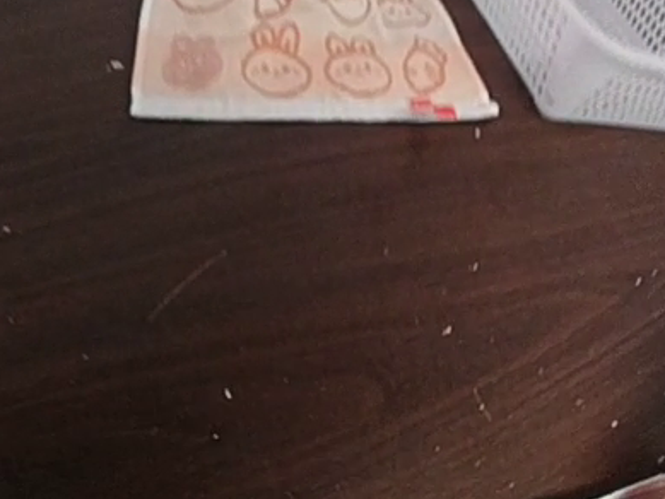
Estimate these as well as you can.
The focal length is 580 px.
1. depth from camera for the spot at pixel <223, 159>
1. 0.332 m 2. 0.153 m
1
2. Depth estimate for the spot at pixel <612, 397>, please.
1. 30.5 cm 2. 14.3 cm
1
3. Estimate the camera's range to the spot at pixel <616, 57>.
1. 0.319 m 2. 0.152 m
1
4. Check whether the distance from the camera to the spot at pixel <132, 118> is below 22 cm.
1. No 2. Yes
1
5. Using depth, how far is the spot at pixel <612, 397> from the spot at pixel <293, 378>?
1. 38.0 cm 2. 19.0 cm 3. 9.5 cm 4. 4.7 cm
2
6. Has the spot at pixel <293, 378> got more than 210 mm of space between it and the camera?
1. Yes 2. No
1
